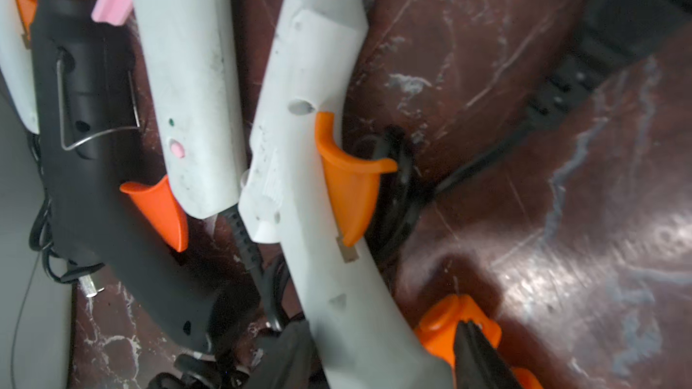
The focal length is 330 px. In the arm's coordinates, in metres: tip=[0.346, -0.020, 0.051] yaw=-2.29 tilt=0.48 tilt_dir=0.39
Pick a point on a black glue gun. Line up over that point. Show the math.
Black glue gun: pixel (89, 148)
Spot straight below the gripper: (382, 340)
Error right in the picture ≈ -0.169 m
Error up in the picture ≈ 0.032 m
Picture right, in the arm's axes = (cos(yaw), sin(yaw)) = (cos(-2.29), sin(-2.29)) = (-0.659, -0.752)
Picture up, in the arm's axes = (-sin(yaw), cos(yaw)) = (0.752, -0.659)
Move = error right × picture right + error up × picture up = -0.169 × (-0.659, -0.752) + 0.032 × (0.752, -0.659) = (0.135, 0.106) m
Target = tip + move = (0.346, -0.020) + (0.135, 0.106) = (0.481, 0.086) m
Distance to move = √(0.135² + 0.106²) = 0.172 m
Lined up to begin with (within 0.02 m)? 0.172 ≥ 0.02, so no
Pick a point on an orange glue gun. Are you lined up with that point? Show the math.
Orange glue gun: pixel (447, 316)
Spot straight below the gripper: (382, 340)
Error right in the picture ≈ 0.012 m
Error up in the picture ≈ -0.008 m, after correcting for the viewing angle (in raw pixels, the point is above the landing spot)
Picture right, in the arm's axes = (cos(yaw), sin(yaw)) = (cos(-2.29), sin(-2.29)) = (-0.659, -0.752)
Picture up, in the arm's axes = (-sin(yaw), cos(yaw)) = (0.752, -0.659)
Move = error right × picture right + error up × picture up = 0.012 × (-0.659, -0.752) + (-0.008) × (0.752, -0.659) = (-0.014, -0.004) m
Target = tip + move = (0.346, -0.020) + (-0.014, -0.004) = (0.332, -0.024) m
Distance to move = √((-0.014)² + (-0.004)²) = 0.015 m
Lined up (within 0.02 m)? 0.015 < 0.02, so yes
